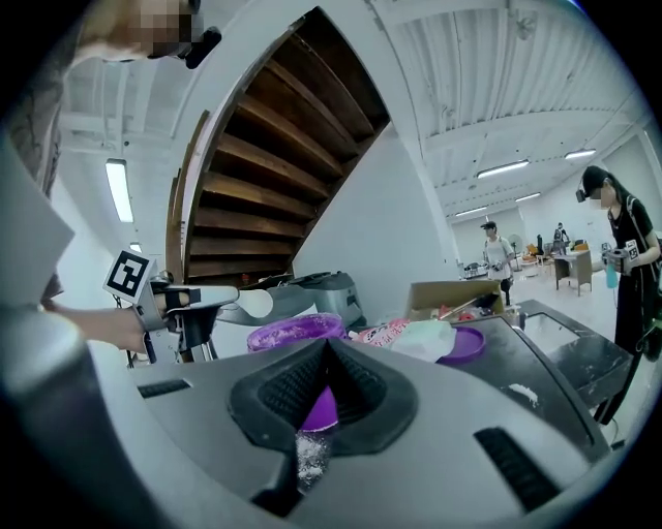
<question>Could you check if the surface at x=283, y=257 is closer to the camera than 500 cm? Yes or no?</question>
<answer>Yes</answer>
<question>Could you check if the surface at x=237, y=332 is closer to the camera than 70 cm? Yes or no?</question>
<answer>Yes</answer>
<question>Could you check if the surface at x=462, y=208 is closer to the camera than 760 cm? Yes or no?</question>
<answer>Yes</answer>
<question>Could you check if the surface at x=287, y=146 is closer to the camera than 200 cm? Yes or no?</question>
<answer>Yes</answer>
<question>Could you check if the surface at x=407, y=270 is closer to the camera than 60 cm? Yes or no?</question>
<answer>No</answer>
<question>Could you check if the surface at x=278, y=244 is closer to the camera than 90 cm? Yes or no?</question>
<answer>No</answer>
